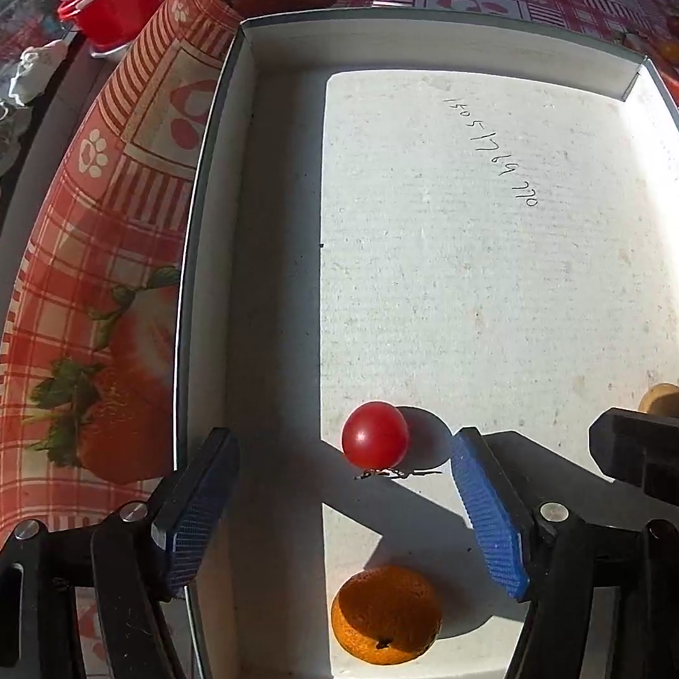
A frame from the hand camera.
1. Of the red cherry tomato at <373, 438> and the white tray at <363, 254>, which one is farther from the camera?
the white tray
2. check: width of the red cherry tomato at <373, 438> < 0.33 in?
no
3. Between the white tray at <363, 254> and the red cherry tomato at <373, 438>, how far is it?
67 mm
